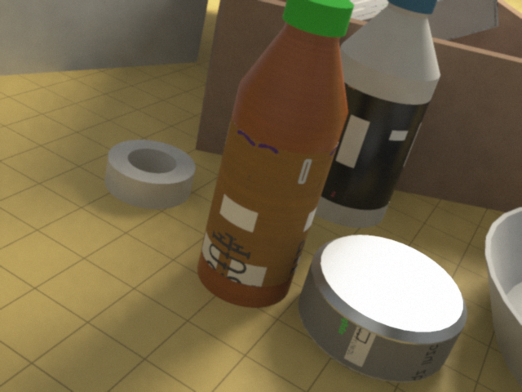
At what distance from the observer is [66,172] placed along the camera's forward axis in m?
0.407

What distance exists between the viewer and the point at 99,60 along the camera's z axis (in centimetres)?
56.2

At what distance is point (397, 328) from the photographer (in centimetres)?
29.5

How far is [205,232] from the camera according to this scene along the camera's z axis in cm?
33.9

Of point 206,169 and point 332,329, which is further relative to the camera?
point 206,169

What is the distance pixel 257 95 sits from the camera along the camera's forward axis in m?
0.285

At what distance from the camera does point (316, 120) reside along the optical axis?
0.926 feet

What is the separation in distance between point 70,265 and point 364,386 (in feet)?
0.539

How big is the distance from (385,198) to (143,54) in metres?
0.288

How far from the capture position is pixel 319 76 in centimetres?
27.9

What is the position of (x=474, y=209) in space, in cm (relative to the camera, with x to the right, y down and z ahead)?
(17.2, 1.1, 50.2)

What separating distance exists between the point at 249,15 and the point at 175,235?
161mm

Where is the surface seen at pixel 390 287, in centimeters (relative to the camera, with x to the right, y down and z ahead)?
(6.7, 4.7, 32.2)

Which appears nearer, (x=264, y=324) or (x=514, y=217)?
(x=264, y=324)

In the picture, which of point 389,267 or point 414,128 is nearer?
point 389,267

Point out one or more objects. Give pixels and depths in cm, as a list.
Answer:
- bottle [380, 111]: 38.9 cm

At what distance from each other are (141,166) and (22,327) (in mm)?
163

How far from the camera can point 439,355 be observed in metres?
0.308
